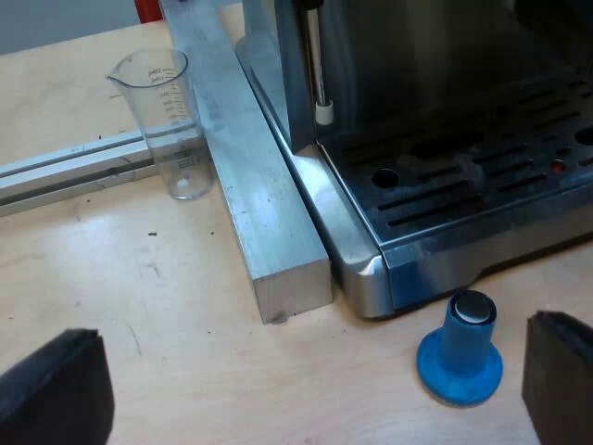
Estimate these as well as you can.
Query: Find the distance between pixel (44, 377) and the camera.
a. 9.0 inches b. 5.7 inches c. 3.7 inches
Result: c.
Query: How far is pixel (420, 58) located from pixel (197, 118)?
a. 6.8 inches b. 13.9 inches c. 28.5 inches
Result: a.
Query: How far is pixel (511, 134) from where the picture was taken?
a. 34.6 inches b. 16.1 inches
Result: b.
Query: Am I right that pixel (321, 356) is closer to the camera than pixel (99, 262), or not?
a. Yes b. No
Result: a.
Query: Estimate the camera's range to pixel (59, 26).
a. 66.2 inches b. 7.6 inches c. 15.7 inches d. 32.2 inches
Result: d.
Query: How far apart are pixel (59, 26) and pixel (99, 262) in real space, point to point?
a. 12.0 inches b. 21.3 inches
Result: b.
